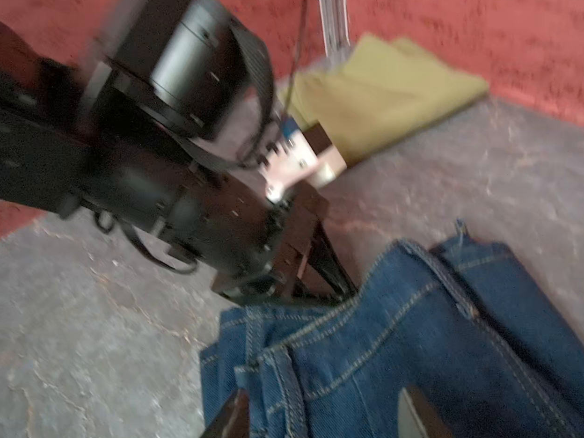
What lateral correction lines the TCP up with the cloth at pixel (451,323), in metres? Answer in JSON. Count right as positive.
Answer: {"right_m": 0.081}
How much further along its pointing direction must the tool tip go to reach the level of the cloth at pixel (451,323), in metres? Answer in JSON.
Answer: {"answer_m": 0.089}
